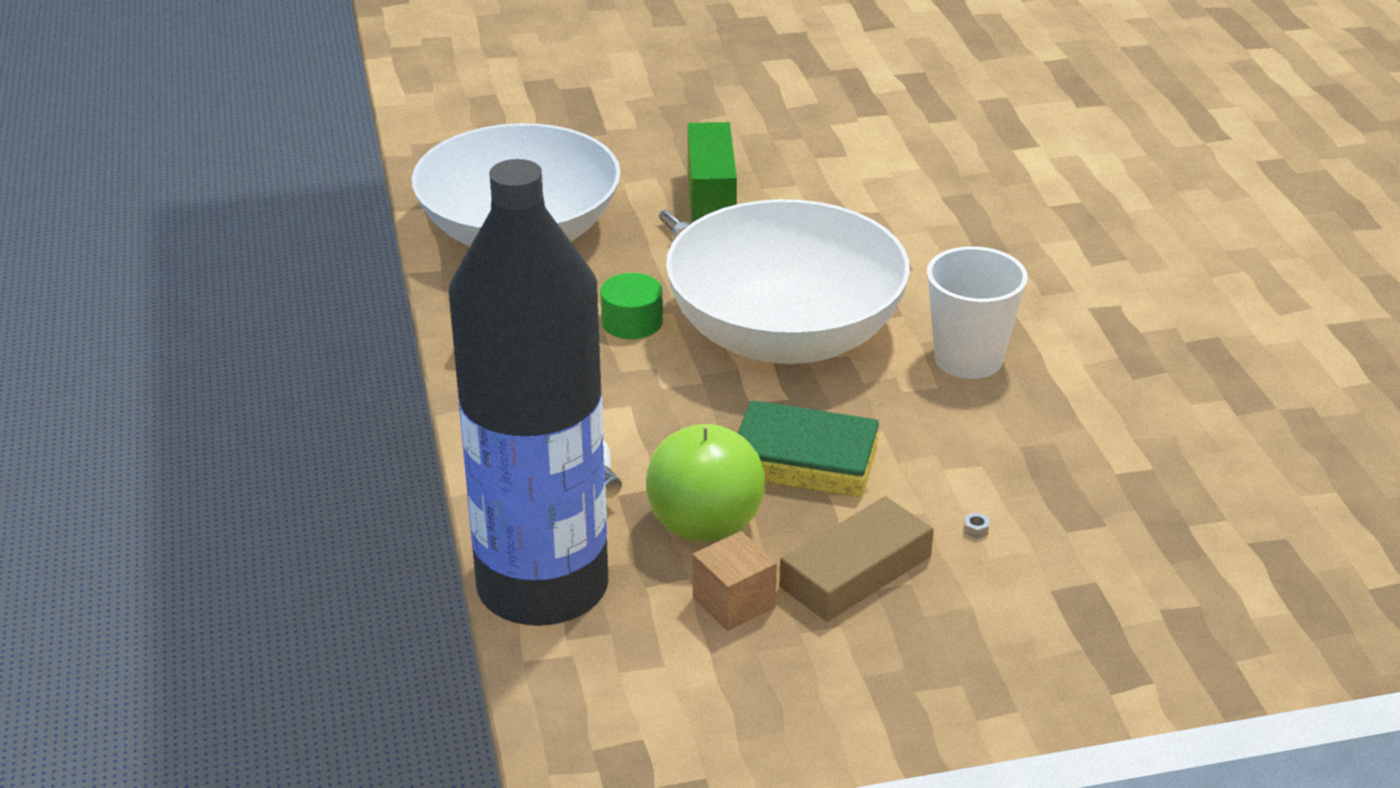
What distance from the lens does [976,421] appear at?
4.690 ft

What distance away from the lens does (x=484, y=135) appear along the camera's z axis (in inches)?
65.76

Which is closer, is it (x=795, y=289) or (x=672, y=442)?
(x=672, y=442)

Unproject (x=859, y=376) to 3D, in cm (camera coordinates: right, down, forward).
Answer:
(12.1, -1.3, 147.4)

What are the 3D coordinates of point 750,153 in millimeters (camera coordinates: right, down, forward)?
(45, -215, 1744)

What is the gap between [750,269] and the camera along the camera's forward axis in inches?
61.53

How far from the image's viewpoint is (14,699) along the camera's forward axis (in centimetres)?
216.7

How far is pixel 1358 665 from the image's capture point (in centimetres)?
122.8

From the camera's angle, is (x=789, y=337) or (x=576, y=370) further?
(x=789, y=337)

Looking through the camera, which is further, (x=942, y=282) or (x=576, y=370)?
(x=942, y=282)

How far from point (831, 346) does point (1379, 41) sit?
2.669ft

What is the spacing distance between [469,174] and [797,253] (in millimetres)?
302

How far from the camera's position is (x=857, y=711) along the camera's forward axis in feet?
3.925

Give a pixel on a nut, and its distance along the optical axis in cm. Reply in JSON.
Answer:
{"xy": [976, 525], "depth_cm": 133.6}

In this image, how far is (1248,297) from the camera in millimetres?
1559

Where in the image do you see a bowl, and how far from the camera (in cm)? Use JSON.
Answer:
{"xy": [787, 279], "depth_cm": 156.4}

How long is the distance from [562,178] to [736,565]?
53.7 centimetres

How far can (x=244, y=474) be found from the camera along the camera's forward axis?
2.483m

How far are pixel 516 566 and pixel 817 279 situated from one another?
440mm
